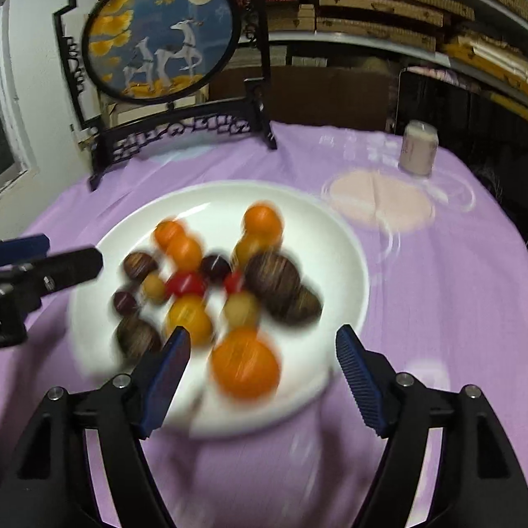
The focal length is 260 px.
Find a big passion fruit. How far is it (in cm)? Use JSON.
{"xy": [272, 278], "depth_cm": 16.3}
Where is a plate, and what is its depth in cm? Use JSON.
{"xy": [334, 242], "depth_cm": 22.1}
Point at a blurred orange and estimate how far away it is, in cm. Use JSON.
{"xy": [245, 361], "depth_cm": 13.4}
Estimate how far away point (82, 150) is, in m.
1.05
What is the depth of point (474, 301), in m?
0.18
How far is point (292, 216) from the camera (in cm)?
25.8
